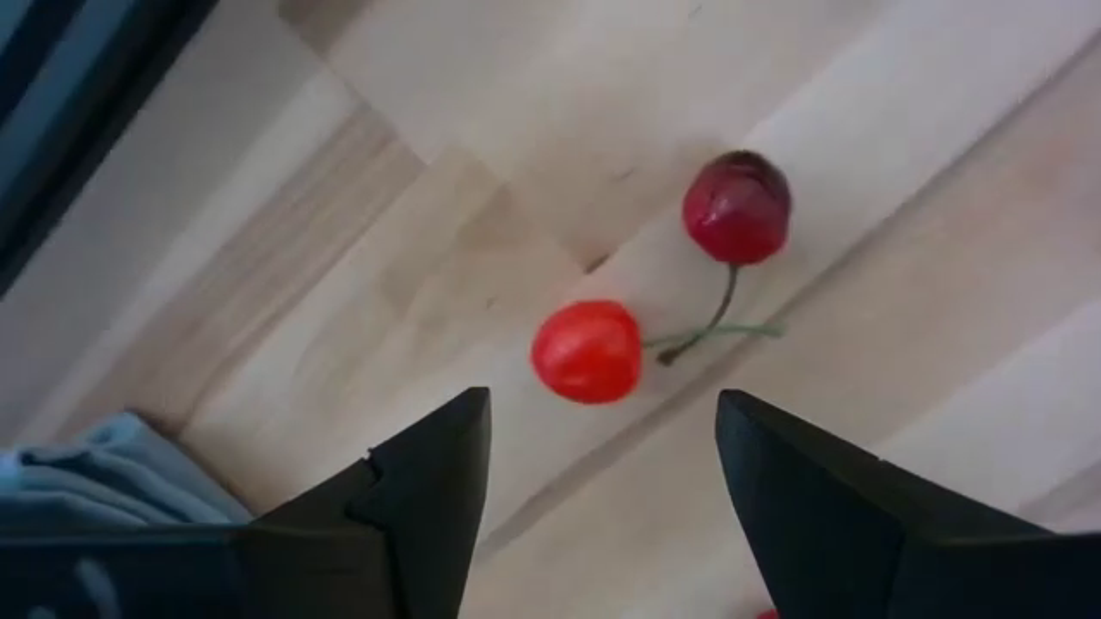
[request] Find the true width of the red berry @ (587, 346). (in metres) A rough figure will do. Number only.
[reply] 0.02
